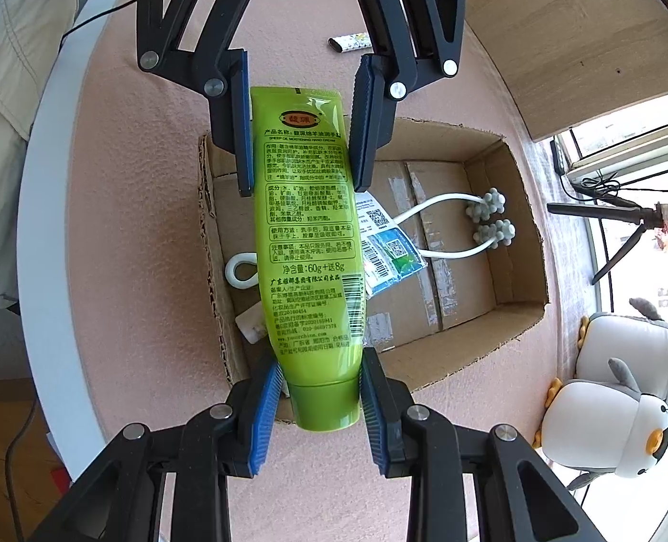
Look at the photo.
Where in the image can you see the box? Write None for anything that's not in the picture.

<523, 255>

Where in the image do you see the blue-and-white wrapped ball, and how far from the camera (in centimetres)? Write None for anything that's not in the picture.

None

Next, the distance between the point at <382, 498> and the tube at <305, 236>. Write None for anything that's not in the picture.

Approx. 25.1 cm.

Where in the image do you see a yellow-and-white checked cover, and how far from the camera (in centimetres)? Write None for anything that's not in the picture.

None

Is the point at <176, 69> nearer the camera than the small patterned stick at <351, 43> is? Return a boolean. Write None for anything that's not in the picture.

True

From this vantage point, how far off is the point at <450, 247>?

Approx. 25.0 cm.

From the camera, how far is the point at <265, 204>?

Approx. 10.1 cm.

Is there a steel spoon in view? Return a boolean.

False

